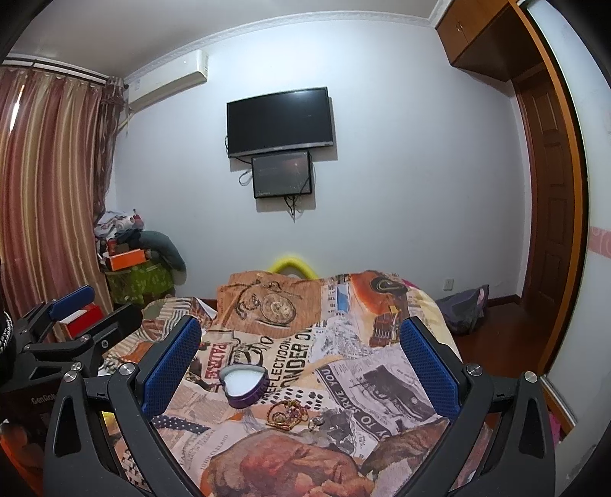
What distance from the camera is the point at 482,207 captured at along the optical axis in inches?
54.21

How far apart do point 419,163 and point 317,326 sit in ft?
4.505

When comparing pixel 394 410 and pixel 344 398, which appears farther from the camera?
pixel 344 398

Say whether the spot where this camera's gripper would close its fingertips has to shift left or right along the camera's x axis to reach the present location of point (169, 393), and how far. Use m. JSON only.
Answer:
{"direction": "left", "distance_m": 0.052}

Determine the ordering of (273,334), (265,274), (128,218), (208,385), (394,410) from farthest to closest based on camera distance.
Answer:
(128,218) → (265,274) → (273,334) → (208,385) → (394,410)

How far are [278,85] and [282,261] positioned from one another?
4.304 feet

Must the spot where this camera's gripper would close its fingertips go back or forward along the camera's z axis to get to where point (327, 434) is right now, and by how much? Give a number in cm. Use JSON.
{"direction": "forward", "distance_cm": 12.3}

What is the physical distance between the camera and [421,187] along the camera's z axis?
4.704 feet

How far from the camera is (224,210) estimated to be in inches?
65.87

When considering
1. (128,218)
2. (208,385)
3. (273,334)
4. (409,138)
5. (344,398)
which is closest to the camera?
(344,398)

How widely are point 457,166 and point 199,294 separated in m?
2.285

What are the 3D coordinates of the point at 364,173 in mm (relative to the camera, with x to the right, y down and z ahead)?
(447, -532, 1476)

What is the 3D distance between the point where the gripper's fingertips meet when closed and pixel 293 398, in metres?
0.296

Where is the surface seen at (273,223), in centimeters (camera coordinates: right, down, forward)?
(-17.2, -20.7, 164.5)

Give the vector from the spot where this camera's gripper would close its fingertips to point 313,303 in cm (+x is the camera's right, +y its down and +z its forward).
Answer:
(5.9, 15.7, 76.5)

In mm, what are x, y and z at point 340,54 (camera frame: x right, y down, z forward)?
(319, -1486, 1277)

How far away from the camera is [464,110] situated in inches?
48.22

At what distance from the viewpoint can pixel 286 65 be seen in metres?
1.356

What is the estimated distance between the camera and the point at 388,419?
0.270 meters

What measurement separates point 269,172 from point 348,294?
0.983 meters

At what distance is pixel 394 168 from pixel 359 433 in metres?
1.555

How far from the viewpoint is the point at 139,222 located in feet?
5.135

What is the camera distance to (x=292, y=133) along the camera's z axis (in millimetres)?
1412

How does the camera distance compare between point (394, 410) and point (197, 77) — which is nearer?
point (394, 410)

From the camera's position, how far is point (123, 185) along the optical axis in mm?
1765

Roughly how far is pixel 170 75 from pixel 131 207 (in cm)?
125.3
